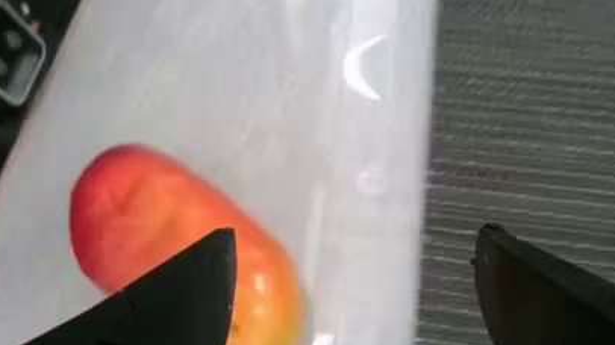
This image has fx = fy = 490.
I want to know how far the point at [302, 11] is from the camera.
11.7 in

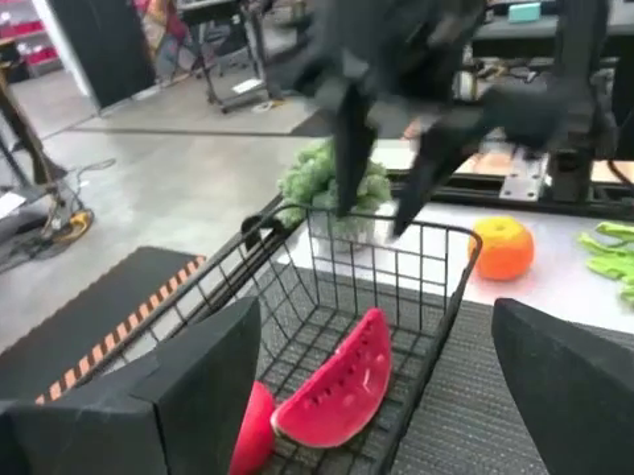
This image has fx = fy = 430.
I want to know how far the point at [422, 325] is from the camera.
17.4 in

